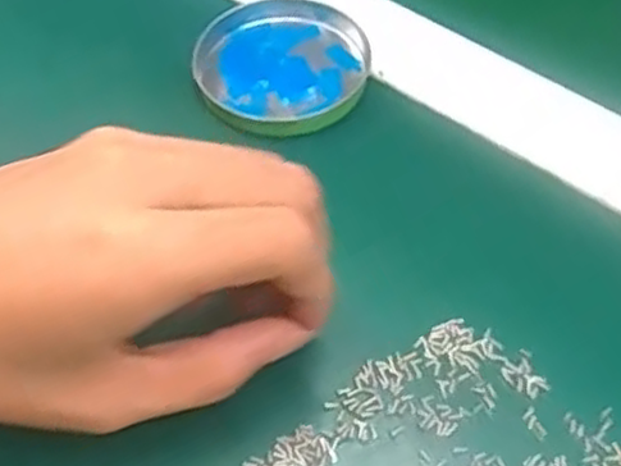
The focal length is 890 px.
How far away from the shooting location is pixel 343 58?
348mm

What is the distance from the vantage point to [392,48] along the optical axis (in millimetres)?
357

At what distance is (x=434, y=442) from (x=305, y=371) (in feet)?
0.142

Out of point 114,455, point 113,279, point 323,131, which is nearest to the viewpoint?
point 113,279

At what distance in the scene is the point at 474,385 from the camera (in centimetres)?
26.8

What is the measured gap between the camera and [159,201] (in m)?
0.206

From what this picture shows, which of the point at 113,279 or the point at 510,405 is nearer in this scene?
the point at 113,279

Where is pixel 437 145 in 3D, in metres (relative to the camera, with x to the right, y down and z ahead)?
(0.046, -0.032, 0.325)

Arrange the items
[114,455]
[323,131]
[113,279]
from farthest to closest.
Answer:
[323,131], [114,455], [113,279]

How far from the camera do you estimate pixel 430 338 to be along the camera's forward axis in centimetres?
27.6

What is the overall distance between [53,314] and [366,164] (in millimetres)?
151

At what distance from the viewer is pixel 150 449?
0.259 m

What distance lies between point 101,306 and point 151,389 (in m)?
0.034

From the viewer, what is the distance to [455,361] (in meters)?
0.272

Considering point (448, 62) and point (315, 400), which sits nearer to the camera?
point (315, 400)

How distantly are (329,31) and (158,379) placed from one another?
0.183 m

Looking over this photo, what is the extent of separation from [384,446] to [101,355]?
0.090 metres

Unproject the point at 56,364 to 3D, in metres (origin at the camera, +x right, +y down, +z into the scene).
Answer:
(-0.062, 0.032, 0.212)

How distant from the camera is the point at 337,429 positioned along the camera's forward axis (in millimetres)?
260

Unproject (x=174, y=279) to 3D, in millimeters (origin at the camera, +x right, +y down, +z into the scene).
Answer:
(-31, 11, 203)

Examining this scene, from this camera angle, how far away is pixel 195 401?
0.233m

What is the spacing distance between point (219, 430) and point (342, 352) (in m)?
0.044

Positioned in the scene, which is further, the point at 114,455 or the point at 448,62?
the point at 448,62
